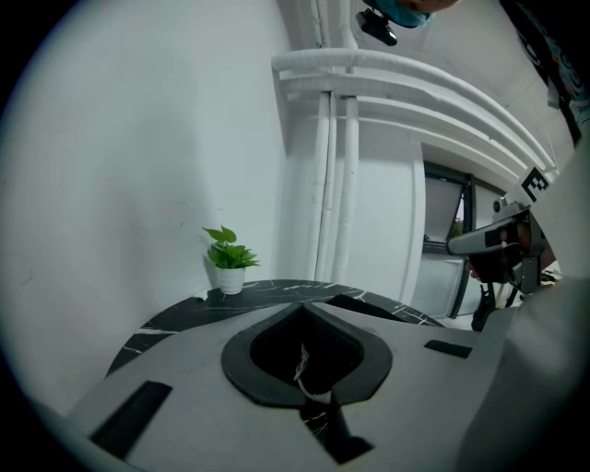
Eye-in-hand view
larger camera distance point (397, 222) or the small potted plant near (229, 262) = Point (397, 222)
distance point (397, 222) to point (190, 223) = 119.1 cm
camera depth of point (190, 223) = 35.2 cm
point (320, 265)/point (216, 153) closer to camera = Point (216, 153)
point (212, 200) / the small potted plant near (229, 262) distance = 21.8 cm
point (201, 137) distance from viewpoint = 32.2 cm
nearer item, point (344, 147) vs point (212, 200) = Point (212, 200)
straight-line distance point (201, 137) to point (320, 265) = 81.6 cm
